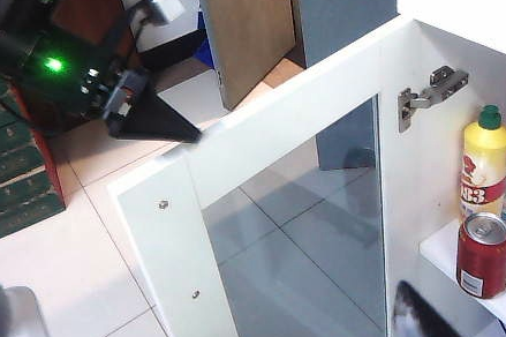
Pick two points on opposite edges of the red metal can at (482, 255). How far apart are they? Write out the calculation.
Real size: about 12.1 cm
Edge pixels: (480, 298), (486, 213)
Apparent size = sqrt((486 - 480)^2 + (298 - 213)^2) = 85 px
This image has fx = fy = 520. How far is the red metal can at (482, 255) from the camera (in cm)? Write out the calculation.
Distance from the camera = focal length * real size / apparent size = 520 * 12.1 / 85 = 74.0 cm
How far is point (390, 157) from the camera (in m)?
0.684
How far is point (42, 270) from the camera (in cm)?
157.9
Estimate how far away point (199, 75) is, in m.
2.368
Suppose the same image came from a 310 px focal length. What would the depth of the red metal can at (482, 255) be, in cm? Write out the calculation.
Distance from the camera = focal length * real size / apparent size = 310 * 12.1 / 85 = 44.1 cm
